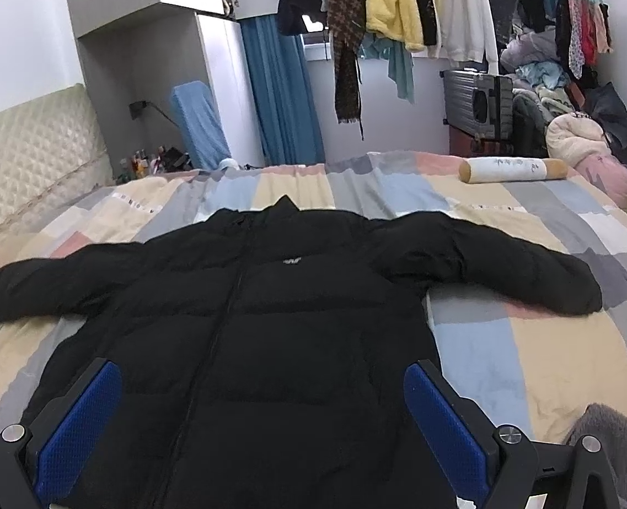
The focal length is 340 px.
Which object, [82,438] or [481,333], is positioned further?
[481,333]

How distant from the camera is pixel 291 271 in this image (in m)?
0.58

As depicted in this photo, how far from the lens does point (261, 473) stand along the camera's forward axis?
0.26 meters

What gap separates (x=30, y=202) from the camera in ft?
2.72

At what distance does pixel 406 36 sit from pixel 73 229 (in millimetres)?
1404

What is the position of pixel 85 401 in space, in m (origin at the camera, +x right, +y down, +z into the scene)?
(-0.065, 0.044, 0.075)

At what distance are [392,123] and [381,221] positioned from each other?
76.75 inches

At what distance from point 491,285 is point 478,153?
5.386 feet

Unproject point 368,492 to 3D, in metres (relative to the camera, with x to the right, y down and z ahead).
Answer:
(0.058, 0.210, 0.246)

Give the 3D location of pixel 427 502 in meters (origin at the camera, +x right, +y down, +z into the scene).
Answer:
(0.113, 0.218, 0.232)

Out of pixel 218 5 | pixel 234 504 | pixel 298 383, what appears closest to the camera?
pixel 234 504

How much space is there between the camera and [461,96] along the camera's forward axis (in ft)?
6.06

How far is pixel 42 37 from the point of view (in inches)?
33.38

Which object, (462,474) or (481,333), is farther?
(481,333)

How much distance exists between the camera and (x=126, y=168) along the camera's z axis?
1425 mm

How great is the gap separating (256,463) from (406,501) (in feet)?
0.48

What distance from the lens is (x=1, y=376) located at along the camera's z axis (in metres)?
0.40

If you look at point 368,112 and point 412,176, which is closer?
point 412,176

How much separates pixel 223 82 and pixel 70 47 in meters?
0.82

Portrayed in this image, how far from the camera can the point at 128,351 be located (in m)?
0.42

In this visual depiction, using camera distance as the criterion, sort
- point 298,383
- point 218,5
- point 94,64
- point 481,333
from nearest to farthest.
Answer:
point 298,383
point 481,333
point 94,64
point 218,5

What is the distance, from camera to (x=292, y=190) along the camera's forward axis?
0.95m

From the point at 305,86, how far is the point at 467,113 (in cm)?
107.9
